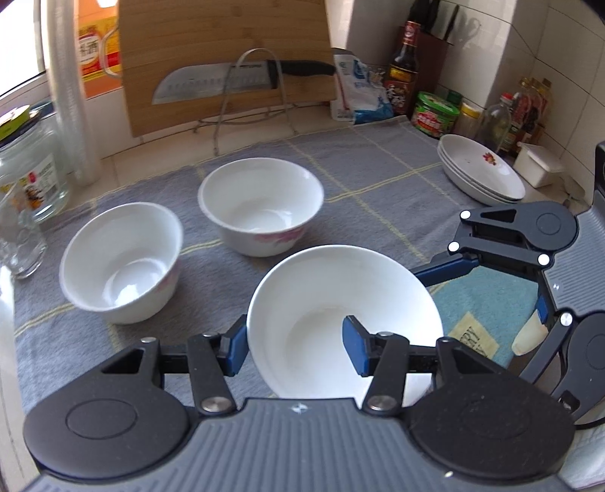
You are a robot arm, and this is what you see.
### Which of these is closer to the viewer: the grey cloth @ column 378, row 181 or the pink-flowered bowl @ column 260, row 204?
The pink-flowered bowl is the nearer one.

### Estimate how far from the lens the wooden cutting board @ column 227, row 38 is. Round it.
About 31 cm from the camera.

### Quick one: depth of the knife @ column 212, row 81? Round it.
32 cm or so.

### Tell me the distance between the pink-flowered bowl @ column 260, row 204 and the knife @ column 212, row 81. Round it.
My estimate is 20 cm.

### Could you figure out which of the spot at column 149, row 301 and the spot at column 233, row 284 is farther away?
The farther one is the spot at column 233, row 284.

### How far is the wooden cutting board @ column 227, row 38 from the grey cloth @ column 378, row 181? Round it.
Straight line: 31 cm.

### Please identify which of the spot at column 98, row 65 and the spot at column 429, row 58 is nearest the camera.
The closer one is the spot at column 98, row 65.

### Going by depth from the camera, is the spot at column 287, row 240 the nearer one relative to the spot at column 346, row 246? Reply YES or NO.
NO

